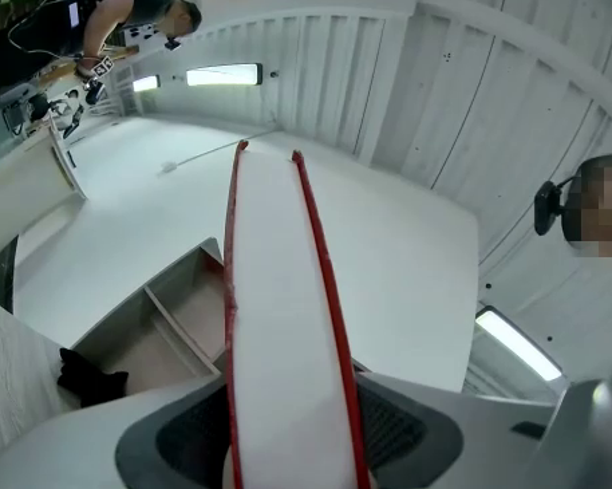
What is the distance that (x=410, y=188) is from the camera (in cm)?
146.8

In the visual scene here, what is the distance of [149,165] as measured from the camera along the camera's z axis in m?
1.40

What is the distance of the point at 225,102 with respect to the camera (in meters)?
2.39

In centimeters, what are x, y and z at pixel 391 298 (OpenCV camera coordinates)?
(33.6, 20.2, 73.8)

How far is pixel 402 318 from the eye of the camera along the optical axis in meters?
0.68

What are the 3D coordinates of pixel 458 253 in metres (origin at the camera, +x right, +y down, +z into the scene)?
(0.855, 0.031, 0.995)

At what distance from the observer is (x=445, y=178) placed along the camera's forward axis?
144.7 cm

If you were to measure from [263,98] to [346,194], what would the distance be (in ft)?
5.77

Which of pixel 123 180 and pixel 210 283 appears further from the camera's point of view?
pixel 123 180

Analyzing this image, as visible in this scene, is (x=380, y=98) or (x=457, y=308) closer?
(x=457, y=308)

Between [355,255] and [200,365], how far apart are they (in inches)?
28.56

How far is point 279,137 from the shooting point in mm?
1978

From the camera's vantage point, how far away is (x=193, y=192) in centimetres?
112.2

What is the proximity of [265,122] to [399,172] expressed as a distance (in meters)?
1.62

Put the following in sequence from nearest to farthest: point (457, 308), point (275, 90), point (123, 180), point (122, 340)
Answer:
point (122, 340)
point (457, 308)
point (123, 180)
point (275, 90)

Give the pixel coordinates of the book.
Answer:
(288,383)

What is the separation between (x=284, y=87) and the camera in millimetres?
1867

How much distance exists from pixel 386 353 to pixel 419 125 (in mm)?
1618
